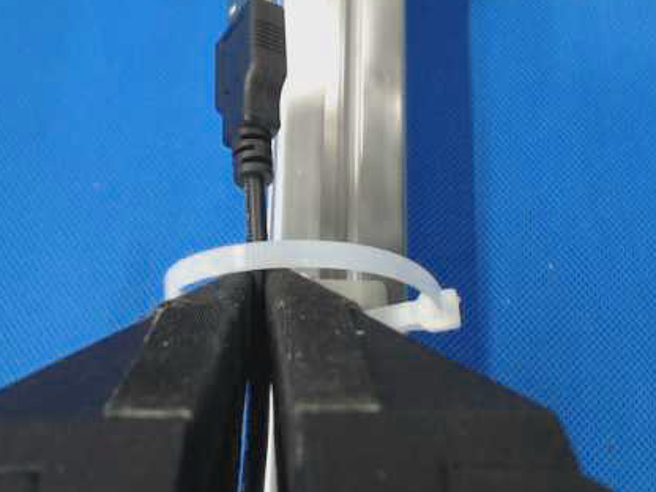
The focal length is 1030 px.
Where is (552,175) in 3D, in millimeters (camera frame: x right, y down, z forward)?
(57, -18, 264)

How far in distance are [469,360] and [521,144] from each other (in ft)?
0.197

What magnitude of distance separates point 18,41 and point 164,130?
46mm

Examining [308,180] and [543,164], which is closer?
[308,180]

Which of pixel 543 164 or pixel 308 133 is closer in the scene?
pixel 308 133

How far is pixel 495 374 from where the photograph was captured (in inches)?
9.56

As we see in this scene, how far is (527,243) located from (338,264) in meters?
0.103

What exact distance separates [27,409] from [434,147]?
0.182 metres

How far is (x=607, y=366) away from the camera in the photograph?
0.810 ft

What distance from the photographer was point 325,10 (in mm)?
243

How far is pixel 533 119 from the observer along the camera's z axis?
270 millimetres

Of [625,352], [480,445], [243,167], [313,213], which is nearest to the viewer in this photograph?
[480,445]

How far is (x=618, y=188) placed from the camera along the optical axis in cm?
26.5

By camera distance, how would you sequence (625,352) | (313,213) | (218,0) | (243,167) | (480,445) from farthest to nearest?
(218,0) > (625,352) > (313,213) > (243,167) > (480,445)

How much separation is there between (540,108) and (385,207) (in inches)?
2.74

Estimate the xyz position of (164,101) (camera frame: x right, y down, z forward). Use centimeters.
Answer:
(-4.2, -3.7, 26.0)

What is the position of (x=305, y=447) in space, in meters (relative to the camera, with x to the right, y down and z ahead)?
(-0.002, 0.018, 0.090)

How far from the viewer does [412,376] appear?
104 mm

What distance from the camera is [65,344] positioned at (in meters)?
0.234

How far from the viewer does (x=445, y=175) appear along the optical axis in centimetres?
26.1

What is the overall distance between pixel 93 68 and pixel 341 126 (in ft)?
0.237

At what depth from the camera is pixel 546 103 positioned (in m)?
0.272

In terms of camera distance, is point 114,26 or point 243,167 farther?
point 114,26
